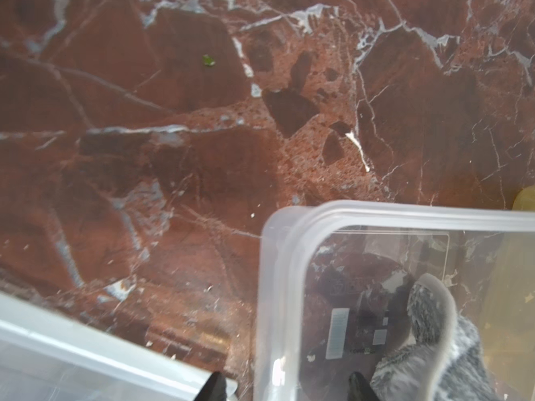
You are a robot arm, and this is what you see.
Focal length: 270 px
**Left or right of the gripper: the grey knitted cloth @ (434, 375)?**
Right

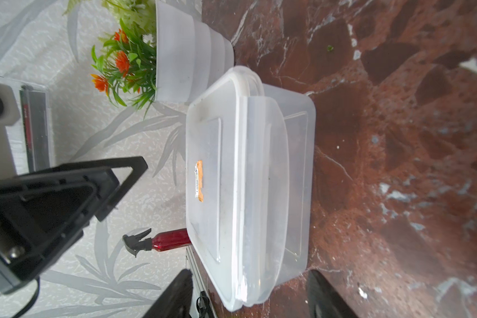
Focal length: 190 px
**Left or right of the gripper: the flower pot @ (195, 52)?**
Left

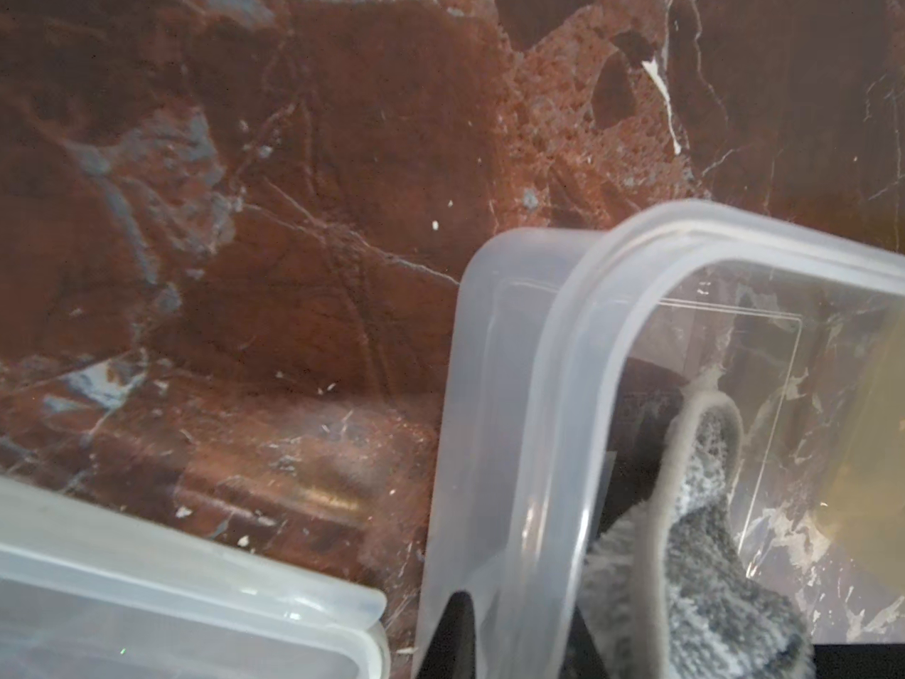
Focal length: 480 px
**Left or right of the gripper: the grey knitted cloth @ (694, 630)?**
Right

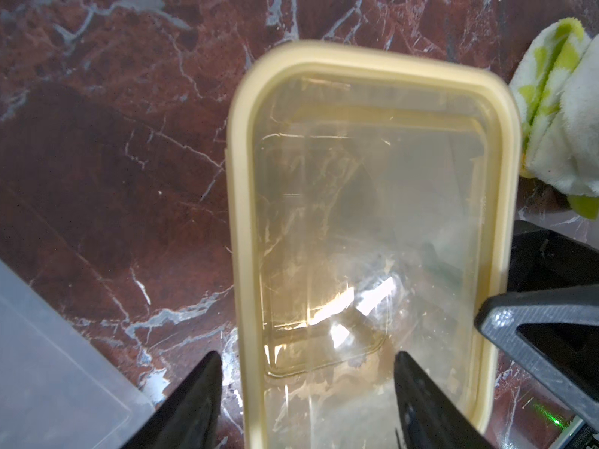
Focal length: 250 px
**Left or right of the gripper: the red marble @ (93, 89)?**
Left

